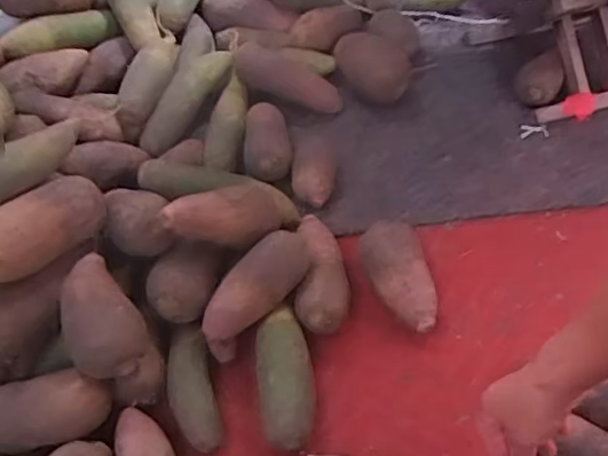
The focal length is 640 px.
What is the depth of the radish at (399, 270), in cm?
76.8
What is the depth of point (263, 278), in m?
0.681
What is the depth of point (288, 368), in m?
0.669
